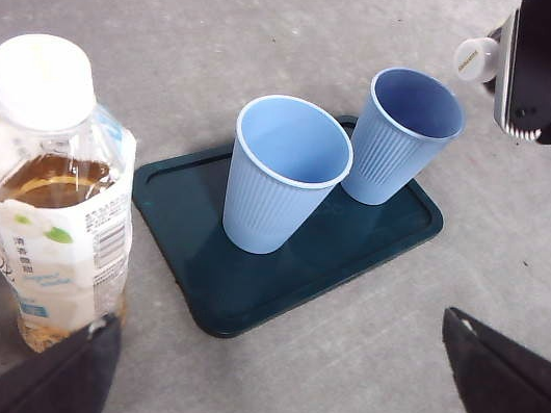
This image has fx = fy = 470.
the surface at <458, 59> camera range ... 27.2 cm
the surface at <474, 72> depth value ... 26.3 cm
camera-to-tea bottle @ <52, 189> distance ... 17.6 cm
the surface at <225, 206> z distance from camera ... 37.5 cm
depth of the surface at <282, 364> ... 34.3 cm
